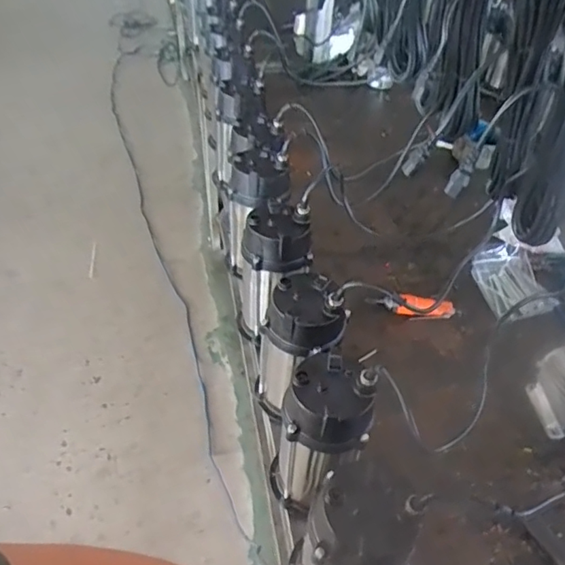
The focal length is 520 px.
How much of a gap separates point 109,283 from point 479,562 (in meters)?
1.858

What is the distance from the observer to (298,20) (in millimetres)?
1963

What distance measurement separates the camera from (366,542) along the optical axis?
1.720ft

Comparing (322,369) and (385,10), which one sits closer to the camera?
(322,369)

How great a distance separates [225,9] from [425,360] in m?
1.211

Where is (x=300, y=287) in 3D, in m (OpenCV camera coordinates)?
(0.028, 0.010, 0.799)

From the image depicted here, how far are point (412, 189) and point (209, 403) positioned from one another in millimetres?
983

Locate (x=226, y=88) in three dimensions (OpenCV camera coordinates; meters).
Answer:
(-0.129, -0.444, 1.289)

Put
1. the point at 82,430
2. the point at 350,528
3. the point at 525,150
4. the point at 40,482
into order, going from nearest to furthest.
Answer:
the point at 350,528 < the point at 525,150 < the point at 40,482 < the point at 82,430

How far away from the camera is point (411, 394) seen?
94.3 centimetres

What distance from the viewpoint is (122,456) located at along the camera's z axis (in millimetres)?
1655

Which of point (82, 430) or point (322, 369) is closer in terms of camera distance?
point (322, 369)

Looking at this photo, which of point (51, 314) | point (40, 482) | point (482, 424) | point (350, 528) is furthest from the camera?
point (51, 314)

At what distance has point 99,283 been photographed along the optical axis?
2.216m

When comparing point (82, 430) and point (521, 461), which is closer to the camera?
point (521, 461)

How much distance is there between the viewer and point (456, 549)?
0.734 metres

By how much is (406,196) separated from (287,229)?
0.697 metres

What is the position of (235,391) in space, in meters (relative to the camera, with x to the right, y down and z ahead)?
(-0.167, 0.396, 1.842)

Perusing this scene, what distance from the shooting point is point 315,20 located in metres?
1.950

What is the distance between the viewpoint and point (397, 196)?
58.09 inches

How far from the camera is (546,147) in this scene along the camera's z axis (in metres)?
0.685

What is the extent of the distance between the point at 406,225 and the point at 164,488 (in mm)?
1066

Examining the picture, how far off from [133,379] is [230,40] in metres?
1.148
